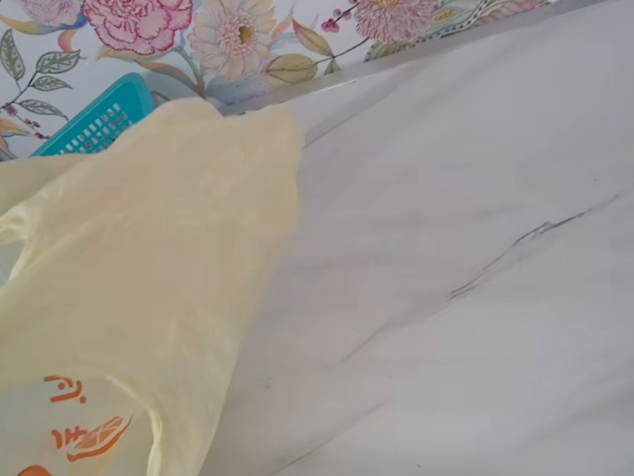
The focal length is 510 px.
For this image, is pixel (1, 116) less than 600mm away from the camera? (yes/no)
No.
For this image, is pixel (522, 337) less than 900mm away from the camera? (yes/no)
Yes.
For this image, is pixel (338, 61) less than 400mm away from the camera? (yes/no)
No.
